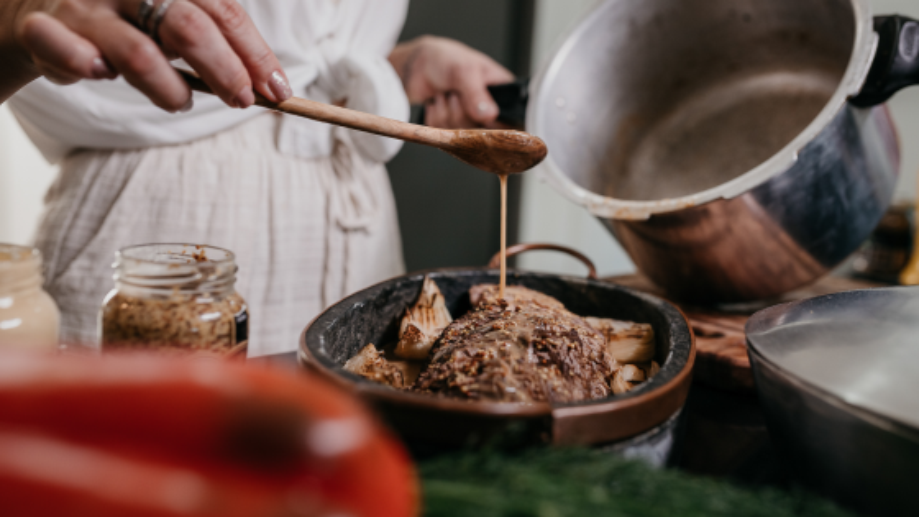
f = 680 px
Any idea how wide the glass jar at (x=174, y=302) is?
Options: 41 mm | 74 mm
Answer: 74 mm
